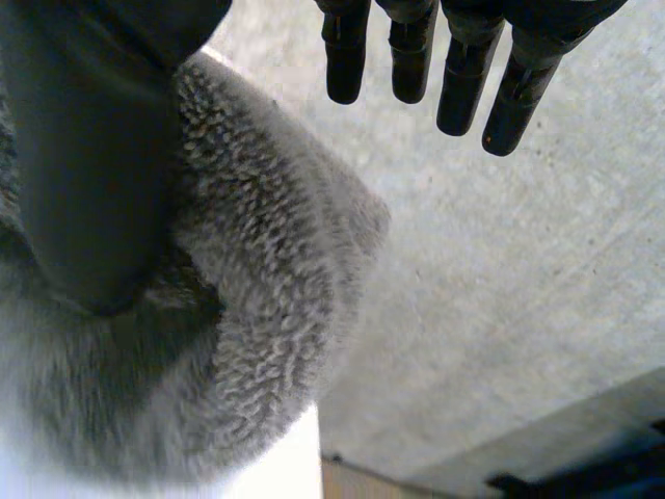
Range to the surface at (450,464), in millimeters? Roughly 1060 mm
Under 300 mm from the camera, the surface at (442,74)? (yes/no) No
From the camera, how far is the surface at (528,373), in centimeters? Roughly 85 cm
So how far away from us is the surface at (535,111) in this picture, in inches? Roughly 21 in
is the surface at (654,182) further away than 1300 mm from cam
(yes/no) No
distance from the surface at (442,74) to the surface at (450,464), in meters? Roughly 0.98 m
